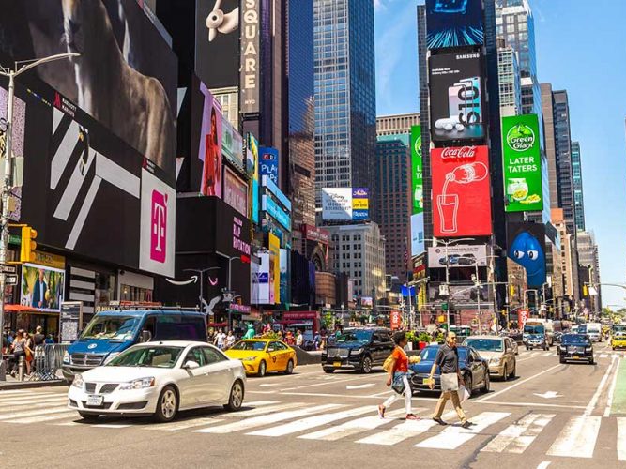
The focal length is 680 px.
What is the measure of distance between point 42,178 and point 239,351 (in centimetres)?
1641

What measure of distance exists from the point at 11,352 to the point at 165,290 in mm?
55021

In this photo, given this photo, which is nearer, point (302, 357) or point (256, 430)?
point (256, 430)

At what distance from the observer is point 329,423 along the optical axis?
12.7 m

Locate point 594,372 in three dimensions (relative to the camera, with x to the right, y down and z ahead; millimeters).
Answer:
(13273, 6536, 32801)

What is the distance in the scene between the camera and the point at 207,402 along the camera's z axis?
44.0 ft

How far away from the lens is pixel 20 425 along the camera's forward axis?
36.8 feet

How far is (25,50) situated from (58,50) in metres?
3.56

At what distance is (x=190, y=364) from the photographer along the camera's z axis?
13058 millimetres

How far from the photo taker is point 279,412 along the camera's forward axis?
14.4m

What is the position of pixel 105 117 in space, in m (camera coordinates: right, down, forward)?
(-14.03, -7.90, 45.81)

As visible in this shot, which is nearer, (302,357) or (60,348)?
(60,348)

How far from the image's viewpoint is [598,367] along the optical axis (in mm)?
37852

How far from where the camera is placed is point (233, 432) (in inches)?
433

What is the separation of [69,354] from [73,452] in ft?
39.0

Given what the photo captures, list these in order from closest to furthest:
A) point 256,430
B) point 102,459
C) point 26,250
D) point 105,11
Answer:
point 102,459 < point 256,430 < point 26,250 < point 105,11

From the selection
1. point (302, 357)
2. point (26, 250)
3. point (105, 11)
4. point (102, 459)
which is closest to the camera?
point (102, 459)

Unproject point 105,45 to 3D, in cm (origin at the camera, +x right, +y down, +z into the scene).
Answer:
(-1413, -1287, 4612)

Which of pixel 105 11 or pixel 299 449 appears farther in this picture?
pixel 105 11

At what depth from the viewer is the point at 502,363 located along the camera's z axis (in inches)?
1029

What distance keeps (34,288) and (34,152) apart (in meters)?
7.43

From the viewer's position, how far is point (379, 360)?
3120 cm

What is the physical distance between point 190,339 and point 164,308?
3.16 metres
